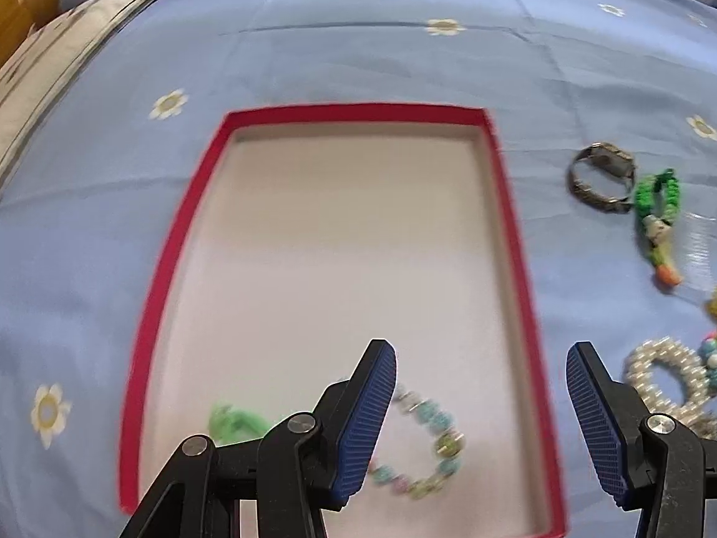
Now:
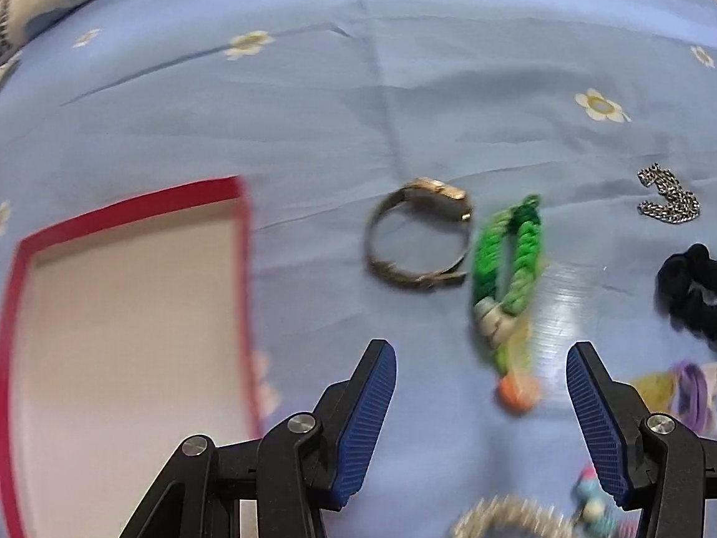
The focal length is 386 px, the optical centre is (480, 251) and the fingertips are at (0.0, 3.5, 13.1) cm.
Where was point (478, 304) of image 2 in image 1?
[646, 218]
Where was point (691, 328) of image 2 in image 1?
out of view
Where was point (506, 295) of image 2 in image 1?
[662, 216]
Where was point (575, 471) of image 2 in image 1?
[700, 336]
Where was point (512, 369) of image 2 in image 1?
[664, 262]
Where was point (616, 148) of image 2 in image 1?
[714, 157]
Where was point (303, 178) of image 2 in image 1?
[518, 127]
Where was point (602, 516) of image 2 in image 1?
out of view
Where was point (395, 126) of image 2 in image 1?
[578, 109]
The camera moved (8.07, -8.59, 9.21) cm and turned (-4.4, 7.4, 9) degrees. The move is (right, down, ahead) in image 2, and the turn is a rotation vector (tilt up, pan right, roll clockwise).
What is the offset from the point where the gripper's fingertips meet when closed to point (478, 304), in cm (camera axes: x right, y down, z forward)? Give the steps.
Same point in image 1: (646, 218)
Lens distortion: small
Corrected for the turn = (646, 218) rotated by (4.4, -7.4, -9) degrees = (582, 169)
Parallax in y = 169 - 304 = -135 px
Pixels from centre = 169 - 251 = -82 px
Depth = (focal length * move down - pixels from centre * move ahead) / parallax = (386 * (-8.59) - (-82) * 9.21) / (-135) = (-3315.74 - (-755.22)) / (-135) = -2560.52 / (-135) = 19.0 cm
Right of the camera = (x - centre x) * depth / focal length = (478 - 480) * 19.0 / 386 = -0.1 cm
Down from the camera = (y - centre y) * depth / focal length = (304 - 251) * 19.0 / 386 = 2.6 cm
Offset = (right, down, depth) - fingertips = (-0.1, 2.6, 19.0) - (0.0, 3.5, 13.1) = (-0.1, -0.9, 5.9) cm
Would closing now pinch that exact spot? no
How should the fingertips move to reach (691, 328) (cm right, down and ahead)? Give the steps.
Same point in image 1: out of view, so can't triangulate
Depth ≈ 21.3 cm
Right of the camera ≈ 13.3 cm
Down from the camera ≈ 4.8 cm
Offset = (right, down, depth) - fingertips = (13.3, 4.8, 21.3) - (0.0, 3.5, 13.1) = (13.3, 1.3, 8.2) cm
Would closing now pinch that exact spot? no
